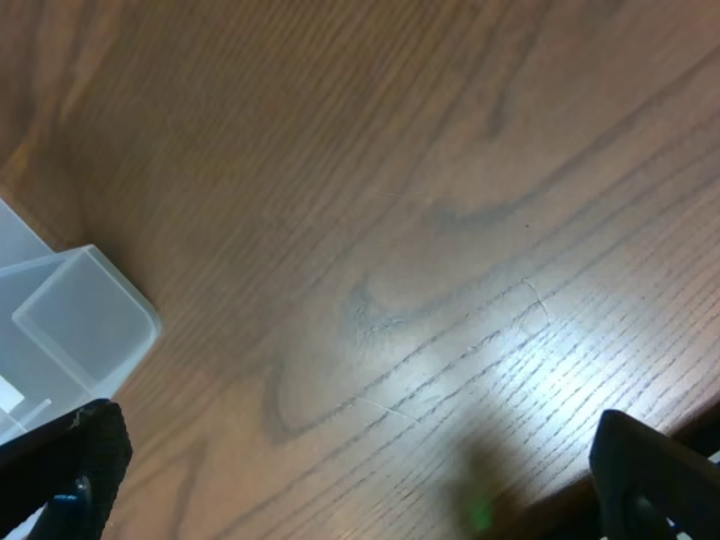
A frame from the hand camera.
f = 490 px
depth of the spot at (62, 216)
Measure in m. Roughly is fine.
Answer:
0.28
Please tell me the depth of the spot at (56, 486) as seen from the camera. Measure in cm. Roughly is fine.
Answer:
8
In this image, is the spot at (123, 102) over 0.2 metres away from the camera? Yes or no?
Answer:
Yes.
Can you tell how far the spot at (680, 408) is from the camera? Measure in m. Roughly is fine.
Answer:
0.28
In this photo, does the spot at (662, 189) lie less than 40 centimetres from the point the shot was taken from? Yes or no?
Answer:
Yes.
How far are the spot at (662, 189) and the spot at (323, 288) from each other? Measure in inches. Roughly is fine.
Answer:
7
